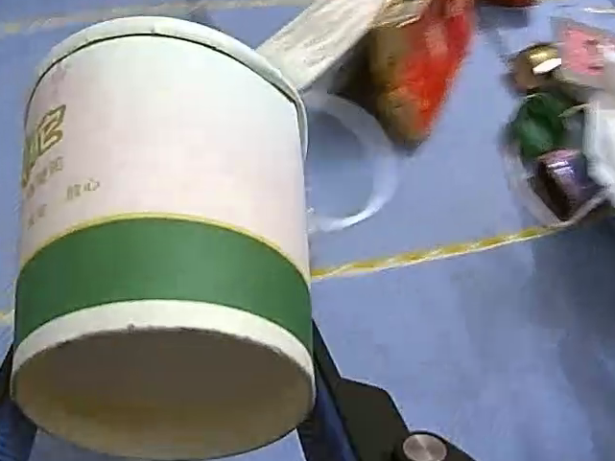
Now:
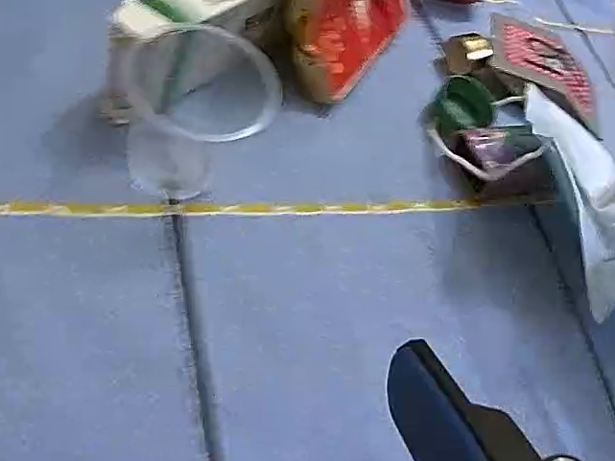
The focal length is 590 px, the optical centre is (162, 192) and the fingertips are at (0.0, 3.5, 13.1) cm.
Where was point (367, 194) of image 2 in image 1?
[464, 232]
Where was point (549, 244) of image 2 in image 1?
out of view
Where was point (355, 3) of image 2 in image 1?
[428, 33]
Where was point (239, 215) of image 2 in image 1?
[352, 274]
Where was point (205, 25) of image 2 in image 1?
[309, 91]
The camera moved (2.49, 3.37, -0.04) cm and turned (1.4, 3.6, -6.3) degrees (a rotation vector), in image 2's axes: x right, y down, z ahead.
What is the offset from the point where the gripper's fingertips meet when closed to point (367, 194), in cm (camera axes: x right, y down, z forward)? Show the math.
Same point in image 1: (464, 232)
Lens distortion: too large to triangulate
Estimated depth ≈ 22.5 cm
Right of the camera ≈ 8.2 cm
Down from the camera ≈ 0.1 cm
From the fingertips = (right, down, depth) - fingertips = (8.2, 0.1, 22.5) - (0.0, 3.5, 13.1) = (8.2, -3.4, 9.4) cm
Would the fingertips close on that exact spot? no
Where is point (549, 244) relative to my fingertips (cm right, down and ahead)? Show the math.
Same point in image 1: out of view, so can't triangulate
Estimated depth ≈ 22.1 cm
Right of the camera ≈ 17.2 cm
Down from the camera ≈ 2.3 cm
From the fingertips = (right, down, depth) - fingertips = (17.2, 2.3, 22.1) - (0.0, 3.5, 13.1) = (17.2, -1.2, 9.0) cm
Would the fingertips close on that exact spot? no
